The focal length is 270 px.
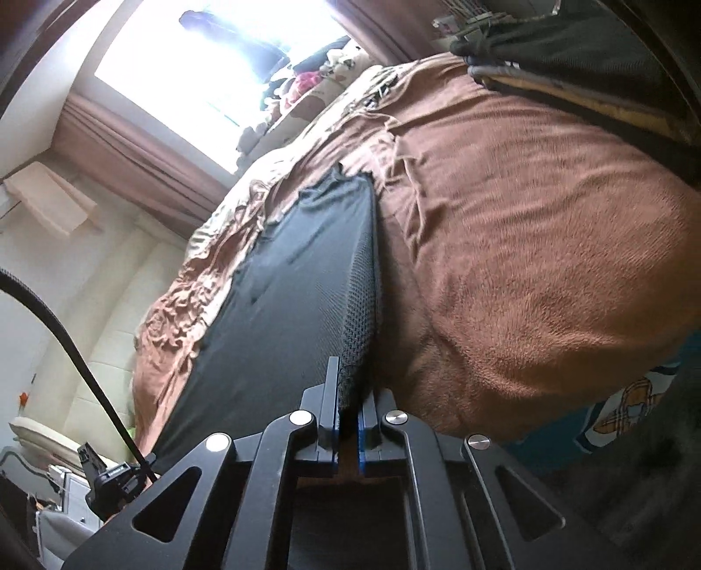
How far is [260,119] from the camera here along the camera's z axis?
4.629ft

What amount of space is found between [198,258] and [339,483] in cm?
121.7

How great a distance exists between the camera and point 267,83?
163.9 centimetres

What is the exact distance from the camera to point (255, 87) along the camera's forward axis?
183.6 cm

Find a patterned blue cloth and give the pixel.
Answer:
(631, 407)

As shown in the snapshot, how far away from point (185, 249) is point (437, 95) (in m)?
1.975

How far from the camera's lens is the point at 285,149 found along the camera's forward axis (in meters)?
1.272

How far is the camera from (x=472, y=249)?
189 millimetres

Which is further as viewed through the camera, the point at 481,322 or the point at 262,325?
the point at 262,325

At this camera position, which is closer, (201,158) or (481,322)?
(481,322)

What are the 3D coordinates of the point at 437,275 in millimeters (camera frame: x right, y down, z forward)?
(69, -16, 202)

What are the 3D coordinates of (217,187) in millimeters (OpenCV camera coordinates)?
(-922, -764, 1645)

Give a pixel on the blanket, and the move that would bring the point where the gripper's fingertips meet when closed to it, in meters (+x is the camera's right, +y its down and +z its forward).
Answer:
[547, 245], offset (0.132, -0.070, 0.013)

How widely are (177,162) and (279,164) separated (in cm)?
98.4

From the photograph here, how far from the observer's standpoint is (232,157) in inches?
64.54

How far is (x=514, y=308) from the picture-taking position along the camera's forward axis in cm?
14.2

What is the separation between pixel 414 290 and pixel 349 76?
1681 millimetres

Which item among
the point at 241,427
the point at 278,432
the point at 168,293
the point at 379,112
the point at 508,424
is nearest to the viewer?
the point at 278,432

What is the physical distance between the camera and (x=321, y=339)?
0.841 feet
